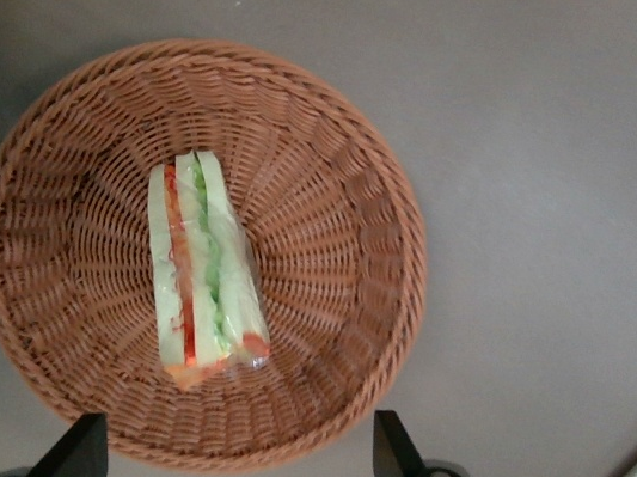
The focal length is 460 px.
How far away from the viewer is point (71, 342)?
0.334 metres

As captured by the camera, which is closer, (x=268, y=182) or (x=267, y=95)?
(x=267, y=95)

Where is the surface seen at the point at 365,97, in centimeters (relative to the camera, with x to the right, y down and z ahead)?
(3.3, -9.9, 32.6)

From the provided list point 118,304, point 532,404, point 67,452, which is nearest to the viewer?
point 67,452

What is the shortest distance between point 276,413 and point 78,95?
253 millimetres

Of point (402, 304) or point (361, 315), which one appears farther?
point (361, 315)

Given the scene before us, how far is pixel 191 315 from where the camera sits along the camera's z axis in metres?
0.244

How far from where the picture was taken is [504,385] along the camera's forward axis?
0.378 meters

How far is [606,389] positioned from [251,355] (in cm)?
30.4

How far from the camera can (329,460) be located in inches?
15.40

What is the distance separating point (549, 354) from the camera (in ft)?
1.223

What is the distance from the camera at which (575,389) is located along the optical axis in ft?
1.246

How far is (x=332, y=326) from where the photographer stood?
35.0cm

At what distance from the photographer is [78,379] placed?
329 mm

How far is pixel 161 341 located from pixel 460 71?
26.3cm

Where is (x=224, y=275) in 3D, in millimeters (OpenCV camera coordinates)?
(-52, 20, 255)

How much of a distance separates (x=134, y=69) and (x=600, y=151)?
1.055 ft

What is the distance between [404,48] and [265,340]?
8.52 inches

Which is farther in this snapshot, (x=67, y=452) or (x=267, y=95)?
(x=267, y=95)

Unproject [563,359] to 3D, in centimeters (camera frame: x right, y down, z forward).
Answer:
(19.5, 9.6, 37.4)

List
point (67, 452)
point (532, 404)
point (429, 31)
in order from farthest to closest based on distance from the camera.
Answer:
point (532, 404) → point (429, 31) → point (67, 452)

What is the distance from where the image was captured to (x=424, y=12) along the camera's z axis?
31.5 centimetres

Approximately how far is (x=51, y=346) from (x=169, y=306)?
0.438 feet
